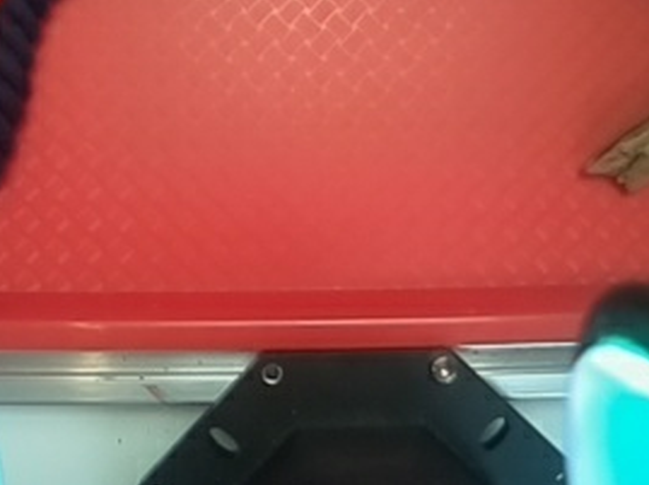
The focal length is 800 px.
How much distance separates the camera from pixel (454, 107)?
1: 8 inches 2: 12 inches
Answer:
2
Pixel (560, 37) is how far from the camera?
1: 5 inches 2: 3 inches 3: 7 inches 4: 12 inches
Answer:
4
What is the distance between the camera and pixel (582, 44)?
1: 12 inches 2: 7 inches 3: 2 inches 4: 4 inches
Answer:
1
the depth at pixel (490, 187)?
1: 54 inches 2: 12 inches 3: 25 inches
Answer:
2
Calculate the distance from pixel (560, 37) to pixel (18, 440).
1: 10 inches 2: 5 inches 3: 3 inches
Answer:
1
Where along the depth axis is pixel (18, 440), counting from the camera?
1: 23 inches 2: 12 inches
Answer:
2
